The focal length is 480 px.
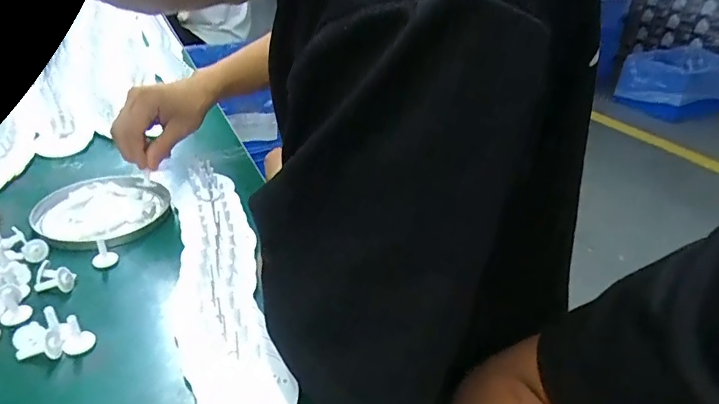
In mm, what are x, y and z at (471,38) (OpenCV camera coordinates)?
(41, -60, 174)

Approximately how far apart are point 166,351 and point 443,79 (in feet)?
0.890

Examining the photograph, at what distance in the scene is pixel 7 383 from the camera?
31.8 cm

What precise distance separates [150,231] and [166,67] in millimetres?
551

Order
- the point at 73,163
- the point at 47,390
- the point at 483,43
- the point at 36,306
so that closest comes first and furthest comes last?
1. the point at 483,43
2. the point at 47,390
3. the point at 36,306
4. the point at 73,163

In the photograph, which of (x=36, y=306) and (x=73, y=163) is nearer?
(x=36, y=306)

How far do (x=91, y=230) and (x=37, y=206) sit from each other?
7.0 centimetres

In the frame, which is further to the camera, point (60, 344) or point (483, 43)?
point (60, 344)

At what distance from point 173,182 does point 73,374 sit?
0.254 m

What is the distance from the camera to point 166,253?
448 millimetres

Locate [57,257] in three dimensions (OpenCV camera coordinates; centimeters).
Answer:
(-27.0, 4.9, 42.8)

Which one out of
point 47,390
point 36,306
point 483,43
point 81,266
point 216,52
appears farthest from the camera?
point 216,52

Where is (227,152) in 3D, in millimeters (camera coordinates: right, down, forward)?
(-178, -66, 647)

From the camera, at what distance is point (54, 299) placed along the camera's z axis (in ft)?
1.267

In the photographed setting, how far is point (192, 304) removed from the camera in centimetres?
36.3

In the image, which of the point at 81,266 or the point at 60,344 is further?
the point at 81,266

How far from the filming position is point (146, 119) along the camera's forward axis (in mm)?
480

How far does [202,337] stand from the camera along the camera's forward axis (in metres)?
0.343

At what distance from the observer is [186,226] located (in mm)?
474

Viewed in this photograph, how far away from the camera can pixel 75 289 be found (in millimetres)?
396

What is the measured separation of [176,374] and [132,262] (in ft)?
0.490

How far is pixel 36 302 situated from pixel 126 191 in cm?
17.4

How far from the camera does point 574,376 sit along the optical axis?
0.854 ft
